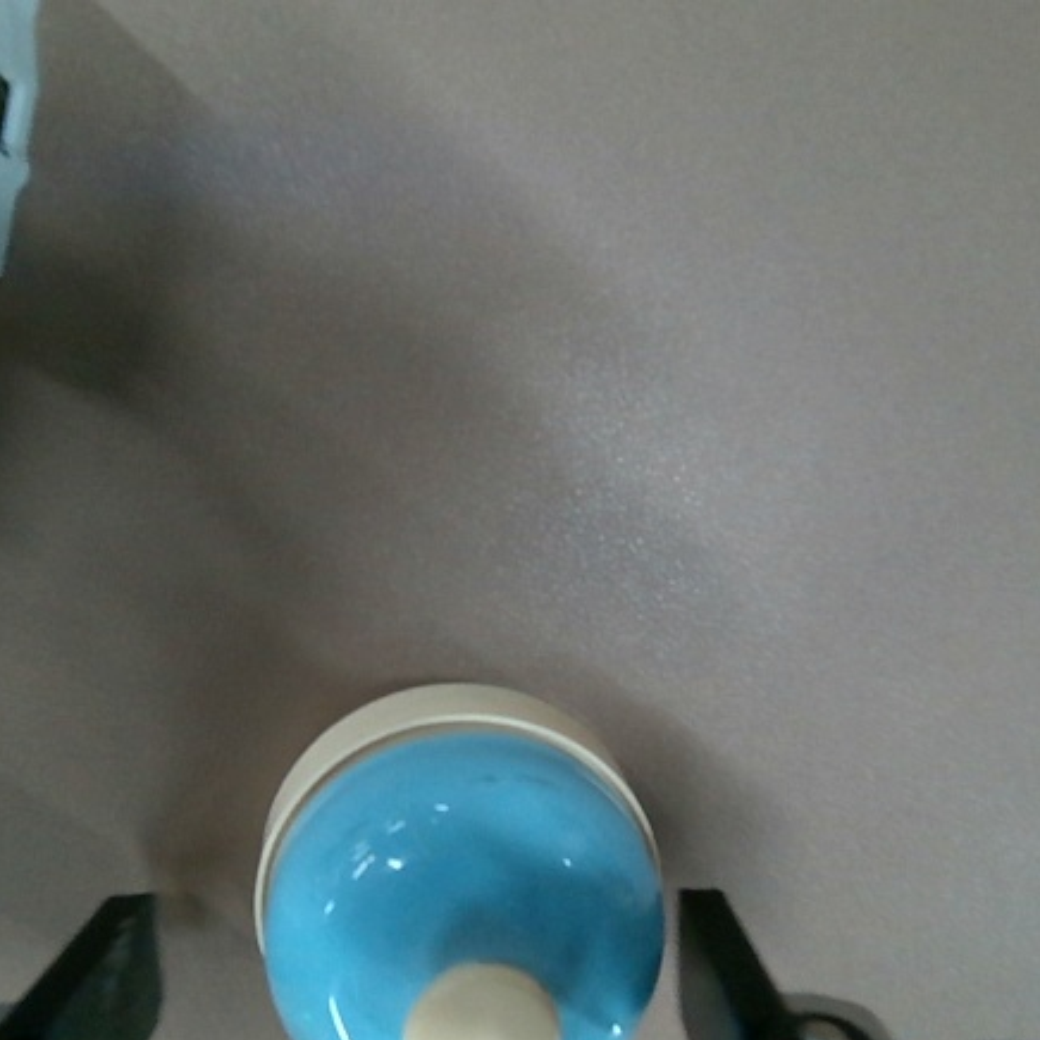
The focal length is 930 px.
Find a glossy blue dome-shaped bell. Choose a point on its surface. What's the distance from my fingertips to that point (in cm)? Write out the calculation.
Where the fingertips would meet: at (417, 912), depth ~ 16.4 cm
Glossy blue dome-shaped bell: at (459, 895), depth ~ 12.0 cm
Forward = object depth - fingertip depth = 12.0 - 16.4 = -4.4 cm
Right of the fingertips ~ 0.8 cm
Down from the fingertips ~ -1.8 cm
Total distance = sqrt(forward**2 + right**2 + down**2) = sqrt((-4.4)**2 + 0.8**2 + (-1.8)**2) = 4.8 cm
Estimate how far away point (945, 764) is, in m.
0.156
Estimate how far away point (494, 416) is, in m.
0.138
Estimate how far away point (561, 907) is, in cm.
12.2
